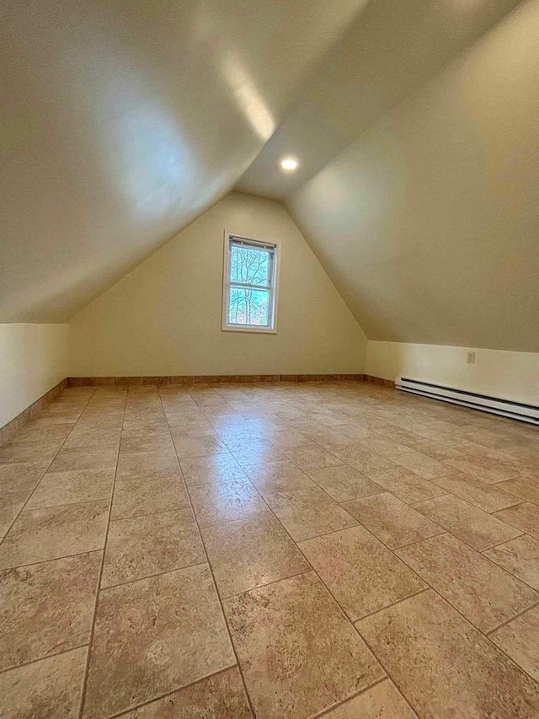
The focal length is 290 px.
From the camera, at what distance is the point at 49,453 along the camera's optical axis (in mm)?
1796

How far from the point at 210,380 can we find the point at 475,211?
356 cm

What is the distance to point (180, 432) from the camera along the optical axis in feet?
7.43

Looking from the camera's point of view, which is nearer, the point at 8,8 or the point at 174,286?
the point at 8,8

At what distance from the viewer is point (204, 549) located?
3.50 feet

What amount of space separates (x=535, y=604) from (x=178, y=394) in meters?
3.26

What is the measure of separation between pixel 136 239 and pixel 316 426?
2244 millimetres

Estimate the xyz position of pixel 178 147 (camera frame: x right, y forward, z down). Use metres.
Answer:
(-0.49, 1.58, -1.14)

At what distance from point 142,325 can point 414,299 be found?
3.58 metres

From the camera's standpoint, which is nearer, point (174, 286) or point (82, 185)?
point (82, 185)

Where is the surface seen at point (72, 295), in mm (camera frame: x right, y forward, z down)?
(-1720, 2574, -560)

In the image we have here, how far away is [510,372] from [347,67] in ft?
10.8

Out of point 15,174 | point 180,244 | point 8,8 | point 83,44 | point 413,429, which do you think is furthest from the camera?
point 180,244

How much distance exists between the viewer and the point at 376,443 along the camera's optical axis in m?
2.24

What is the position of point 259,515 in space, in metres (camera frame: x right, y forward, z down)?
(-0.04, 1.28, 0.68)

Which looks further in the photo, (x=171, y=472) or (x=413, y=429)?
(x=413, y=429)

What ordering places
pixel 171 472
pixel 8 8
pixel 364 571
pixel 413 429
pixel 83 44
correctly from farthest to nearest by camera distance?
1. pixel 413 429
2. pixel 171 472
3. pixel 364 571
4. pixel 83 44
5. pixel 8 8

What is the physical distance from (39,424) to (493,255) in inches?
161

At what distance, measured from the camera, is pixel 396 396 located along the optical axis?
4152 millimetres

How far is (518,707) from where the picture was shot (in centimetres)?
64

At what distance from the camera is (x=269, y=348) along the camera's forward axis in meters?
4.67

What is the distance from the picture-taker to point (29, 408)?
237 centimetres

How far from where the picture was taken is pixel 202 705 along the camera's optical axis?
2.01 feet
